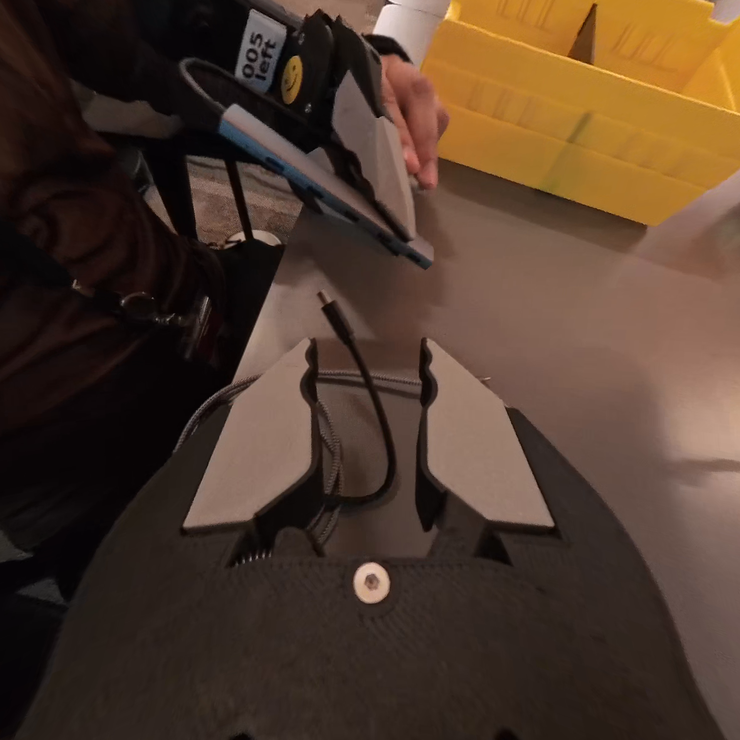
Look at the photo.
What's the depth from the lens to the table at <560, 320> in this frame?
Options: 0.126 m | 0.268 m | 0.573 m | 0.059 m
0.268 m
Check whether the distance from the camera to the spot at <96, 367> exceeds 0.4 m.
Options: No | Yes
No
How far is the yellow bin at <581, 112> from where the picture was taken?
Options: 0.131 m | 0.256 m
0.256 m
